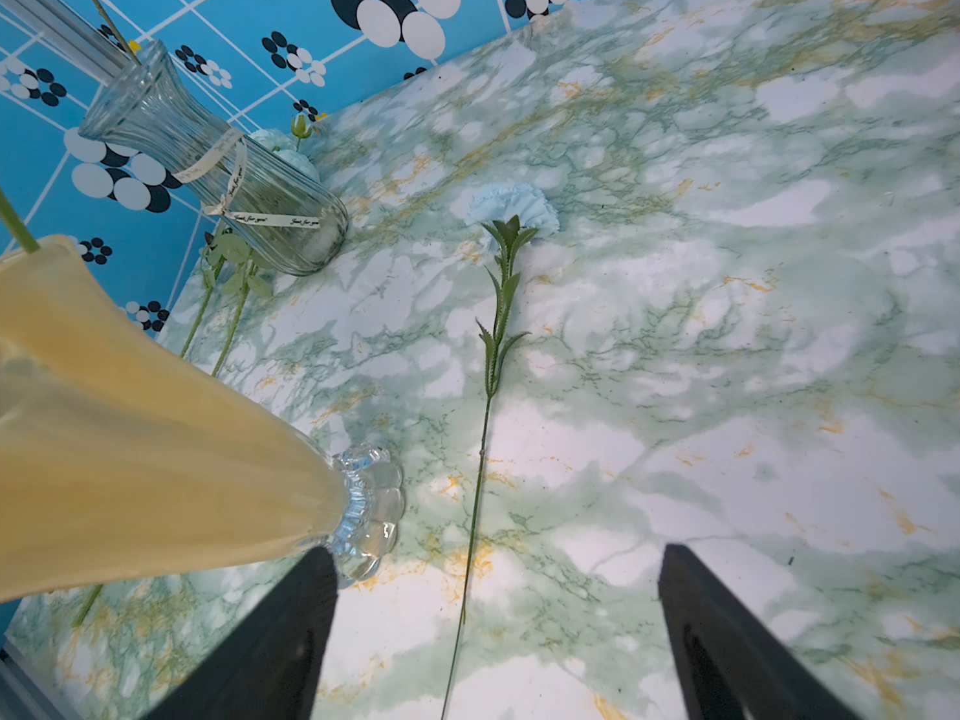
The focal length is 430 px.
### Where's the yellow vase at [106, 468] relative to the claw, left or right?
Left.

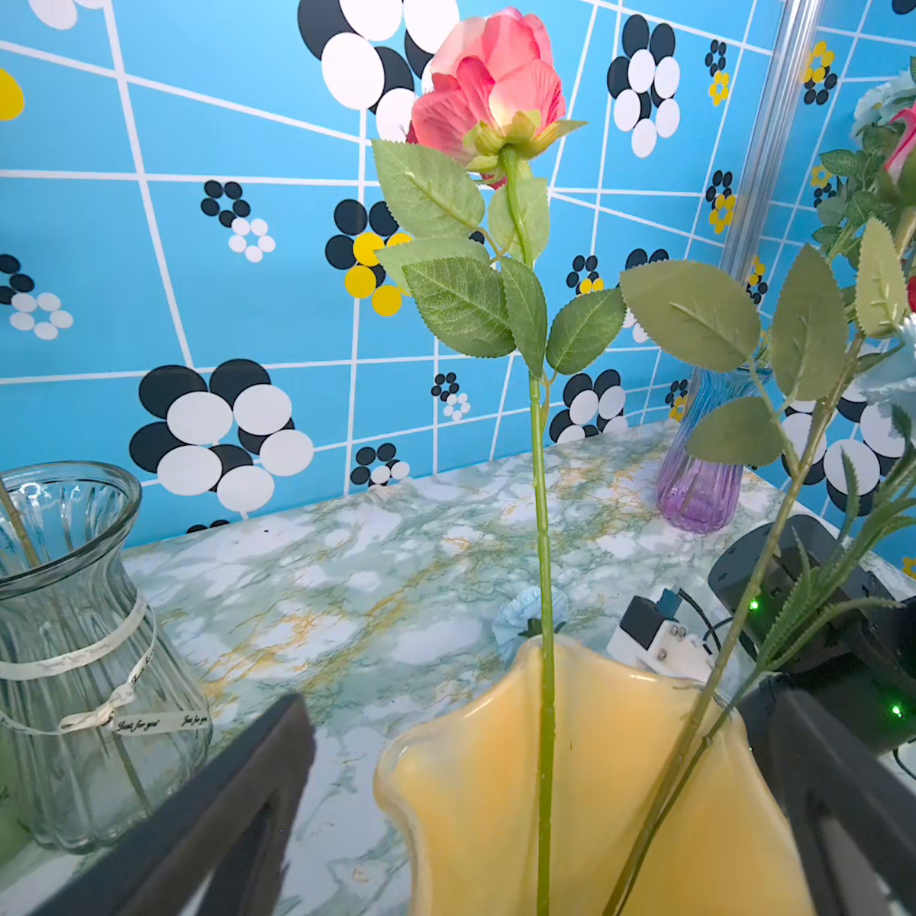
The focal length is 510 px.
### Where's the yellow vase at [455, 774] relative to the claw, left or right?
Left.

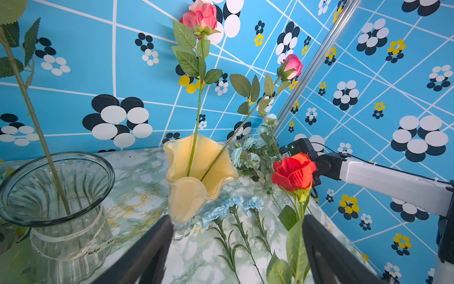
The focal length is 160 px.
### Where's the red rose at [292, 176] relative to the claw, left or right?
Right.

